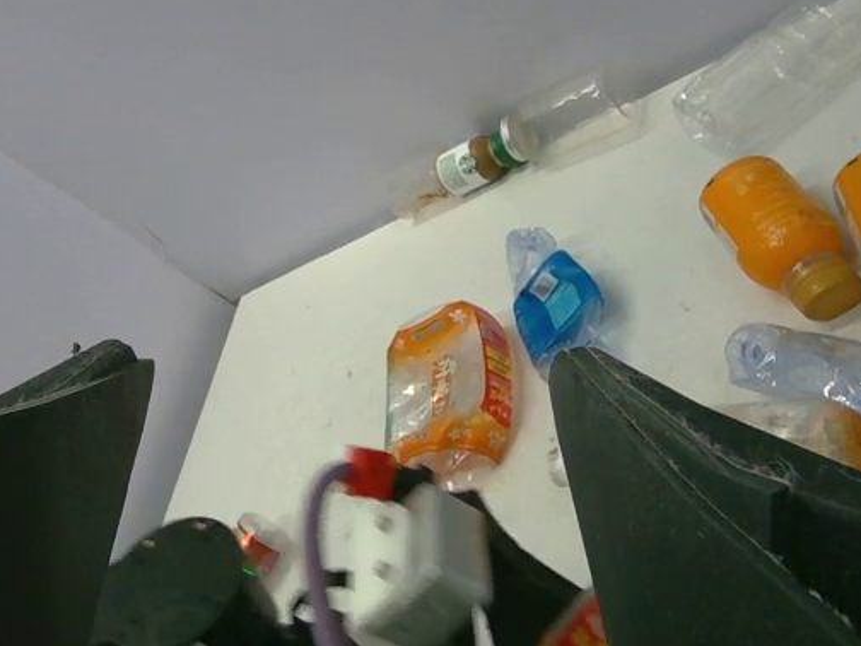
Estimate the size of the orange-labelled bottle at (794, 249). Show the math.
Actual size ≈ 12.3 cm
Endpoints: (717, 172), (851, 306)
Size in pixels = √((851 - 717)² + (306 - 172)²) = 190 px
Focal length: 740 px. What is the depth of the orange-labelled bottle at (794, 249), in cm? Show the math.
Depth = focal length × actual size / size in pixels = 740 × 12.3 / 190 = 47.9 cm
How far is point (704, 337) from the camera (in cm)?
53.5
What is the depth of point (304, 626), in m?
0.32
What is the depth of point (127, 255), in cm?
107.9
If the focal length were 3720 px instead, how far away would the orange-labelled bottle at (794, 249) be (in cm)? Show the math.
Depth = focal length × actual size / size in pixels = 3720 × 12.3 / 190 = 240.8 cm
